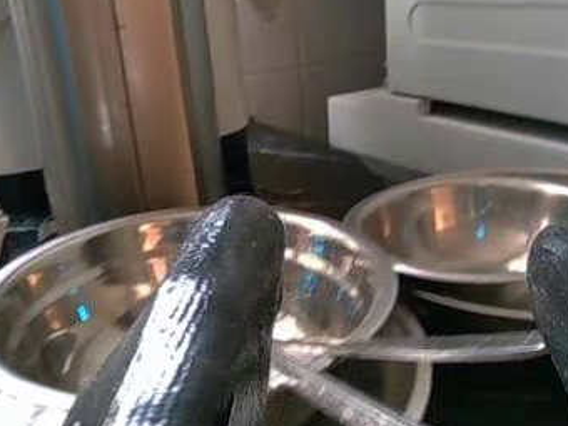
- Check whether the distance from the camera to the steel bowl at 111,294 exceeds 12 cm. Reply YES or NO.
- YES
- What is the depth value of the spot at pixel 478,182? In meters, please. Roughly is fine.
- It's about 0.34 m away.
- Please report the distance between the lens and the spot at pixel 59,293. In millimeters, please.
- 260 mm or so.
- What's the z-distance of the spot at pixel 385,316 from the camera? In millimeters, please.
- Approximately 213 mm.
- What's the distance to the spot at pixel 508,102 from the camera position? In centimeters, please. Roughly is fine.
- The camera is 49 cm from the spot at pixel 508,102.
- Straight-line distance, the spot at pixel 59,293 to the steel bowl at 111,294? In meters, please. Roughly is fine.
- Just about 0.02 m.
